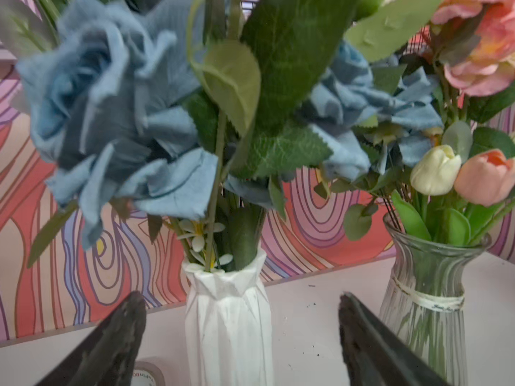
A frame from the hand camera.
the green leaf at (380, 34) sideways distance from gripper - 8.9 centimetres to the right
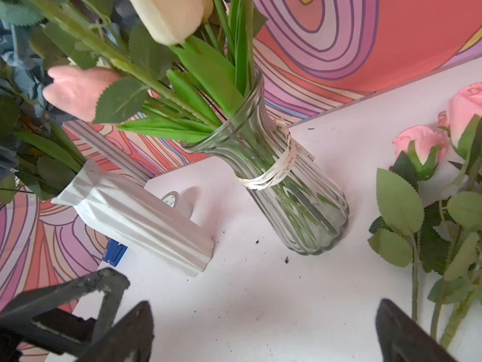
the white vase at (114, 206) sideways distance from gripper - 21.4 centimetres to the left
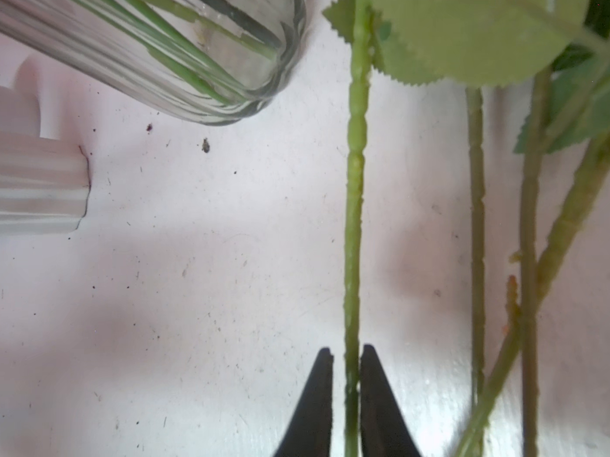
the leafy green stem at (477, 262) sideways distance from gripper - 4.8 centimetres to the right
